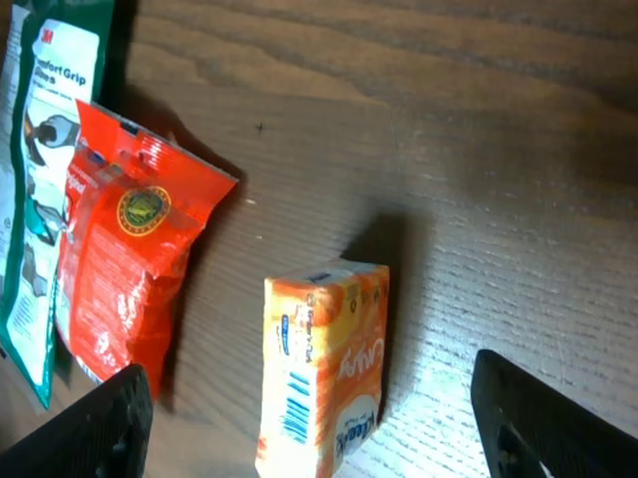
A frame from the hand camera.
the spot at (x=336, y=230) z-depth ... 7 inches.
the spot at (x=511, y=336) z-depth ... 6 inches.
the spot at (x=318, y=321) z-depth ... 5 inches.
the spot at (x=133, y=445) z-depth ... 3 inches.
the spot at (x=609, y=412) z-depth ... 6 inches.
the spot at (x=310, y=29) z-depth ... 7 inches.
